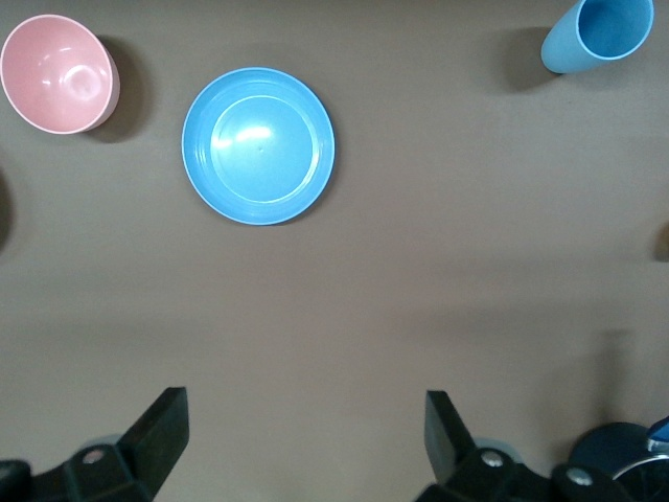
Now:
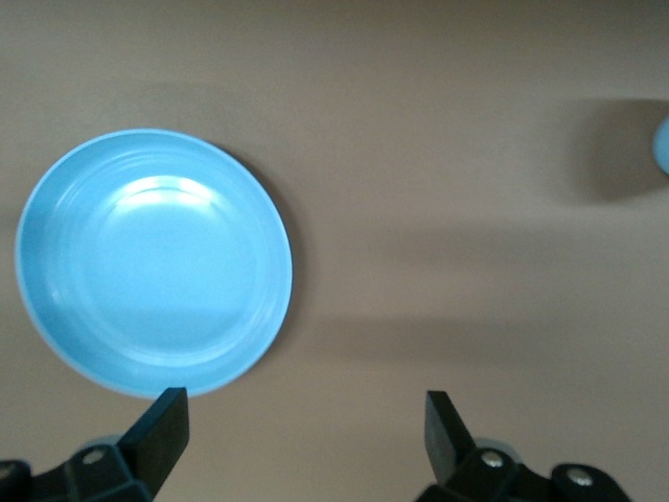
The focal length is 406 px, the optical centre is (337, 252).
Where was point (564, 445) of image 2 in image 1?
[507, 249]
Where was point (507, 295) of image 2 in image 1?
[462, 154]
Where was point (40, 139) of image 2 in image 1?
[187, 81]
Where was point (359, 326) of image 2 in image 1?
[374, 179]
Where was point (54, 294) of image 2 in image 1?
[200, 168]
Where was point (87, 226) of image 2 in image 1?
[216, 128]
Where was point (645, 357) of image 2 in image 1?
[551, 188]
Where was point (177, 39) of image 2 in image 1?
[261, 17]
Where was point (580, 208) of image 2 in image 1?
[501, 97]
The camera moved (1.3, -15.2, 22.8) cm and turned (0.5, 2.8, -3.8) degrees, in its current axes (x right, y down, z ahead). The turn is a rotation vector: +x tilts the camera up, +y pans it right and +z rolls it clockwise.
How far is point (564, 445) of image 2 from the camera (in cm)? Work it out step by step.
Match in image 1: (507, 249)
Lens distortion: small
Corrected for the turn = (507, 249) rotated by (-0.5, -2.8, 3.8) degrees = (484, 263)
Shift in y = 263 - 445 = -182 px
Pixels from centre = 263 - 252 = 11 px
Depth = (focal length * move down - pixels from centre * move ahead) / shift = (406 * (-15.2) - 11 * 22.8) / (-182) = (-6171.2 - 250.8) / (-182) = -6422 / (-182) = 35.3 cm
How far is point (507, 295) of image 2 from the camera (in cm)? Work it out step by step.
Match in image 1: (462, 154)
Lens distortion: small
Corrected for the turn = (462, 154) rotated by (-0.5, -2.8, 3.8) degrees = (446, 167)
Shift in y = 167 - 295 = -128 px
Pixels from centre = 167 - 252 = -85 px
Depth = (focal length * move down - pixels from centre * move ahead) / shift = (406 * (-15.2) - (-85) * 22.8) / (-128) = (-6171.2 - (-1938)) / (-128) = -4233.2 / (-128) = 33.1 cm
